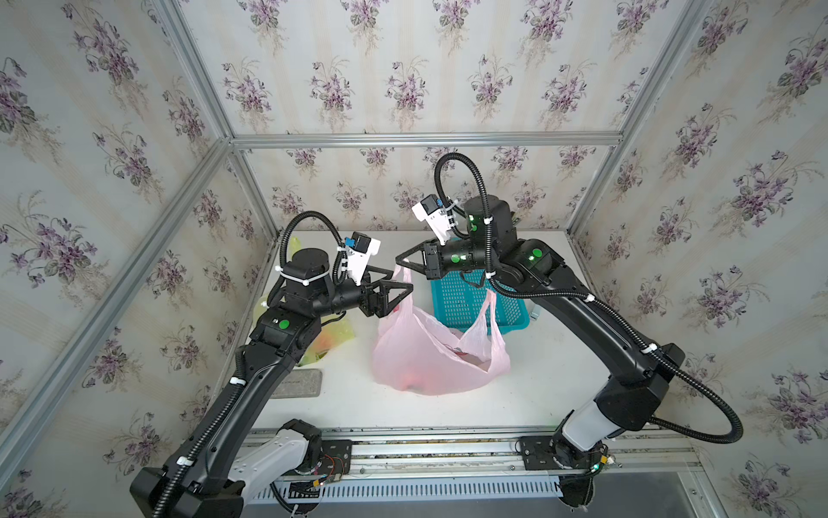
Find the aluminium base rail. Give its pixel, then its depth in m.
(380, 454), 0.755 m
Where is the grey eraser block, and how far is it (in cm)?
(305, 383), 82.0 cm
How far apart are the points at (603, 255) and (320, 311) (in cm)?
99.9
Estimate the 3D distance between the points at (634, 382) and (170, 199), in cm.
97.6
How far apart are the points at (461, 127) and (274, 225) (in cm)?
77.6
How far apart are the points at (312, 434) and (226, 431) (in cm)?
28.7
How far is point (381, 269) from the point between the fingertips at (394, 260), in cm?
5.1
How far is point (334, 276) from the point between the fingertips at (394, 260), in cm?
12.7
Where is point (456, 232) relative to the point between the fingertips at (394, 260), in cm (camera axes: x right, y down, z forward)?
11.5, -5.0, -4.4
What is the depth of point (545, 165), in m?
1.07
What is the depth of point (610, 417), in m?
0.48
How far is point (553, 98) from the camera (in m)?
0.91
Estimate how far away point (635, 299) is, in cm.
95.1
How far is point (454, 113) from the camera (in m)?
0.94
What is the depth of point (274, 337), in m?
0.48
